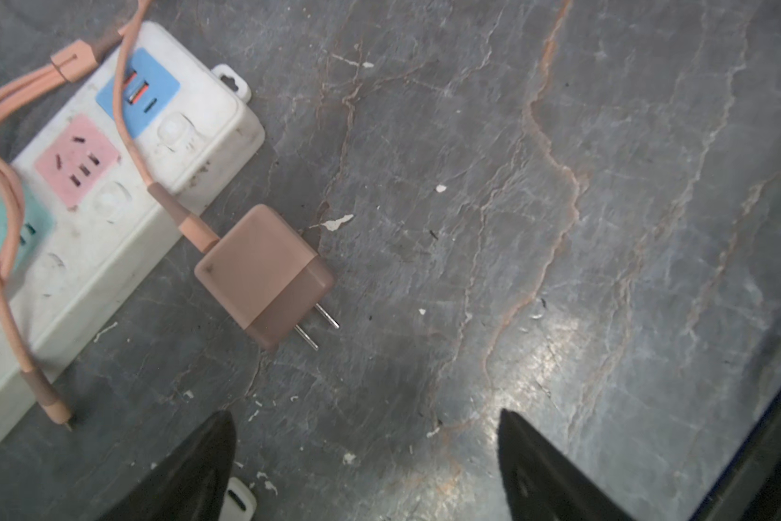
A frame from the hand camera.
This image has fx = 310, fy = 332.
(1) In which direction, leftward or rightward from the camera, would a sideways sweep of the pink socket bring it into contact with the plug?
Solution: Rightward.
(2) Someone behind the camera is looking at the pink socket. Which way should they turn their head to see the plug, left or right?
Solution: Right.
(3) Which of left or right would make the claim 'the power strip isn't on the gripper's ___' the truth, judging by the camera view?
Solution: Right.
